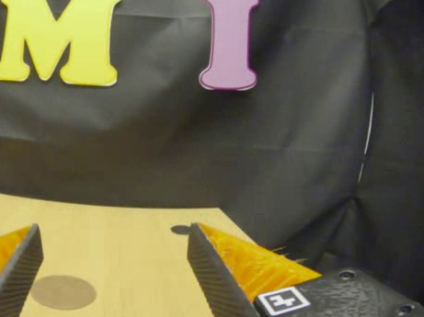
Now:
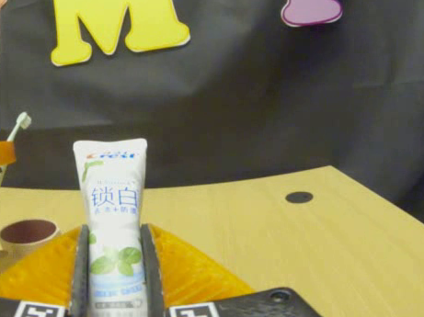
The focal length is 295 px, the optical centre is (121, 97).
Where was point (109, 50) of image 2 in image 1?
[45, 76]
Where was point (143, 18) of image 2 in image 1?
[81, 55]
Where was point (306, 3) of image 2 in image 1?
[225, 70]
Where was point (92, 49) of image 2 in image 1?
[30, 71]
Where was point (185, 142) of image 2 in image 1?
[93, 169]
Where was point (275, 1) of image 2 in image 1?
[198, 64]
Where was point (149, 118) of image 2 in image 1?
[67, 142]
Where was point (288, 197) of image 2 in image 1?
[175, 228]
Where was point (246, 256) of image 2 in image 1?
[126, 268]
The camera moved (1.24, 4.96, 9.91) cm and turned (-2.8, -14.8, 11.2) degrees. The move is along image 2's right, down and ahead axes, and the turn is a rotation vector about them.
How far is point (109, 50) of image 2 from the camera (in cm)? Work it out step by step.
Match in image 1: (45, 76)
Lens distortion: too large to triangulate
Estimated depth ≈ 69.2 cm
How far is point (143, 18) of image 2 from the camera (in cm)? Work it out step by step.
Match in image 1: (81, 55)
Lens distortion: too large to triangulate
Estimated depth ≈ 66.4 cm
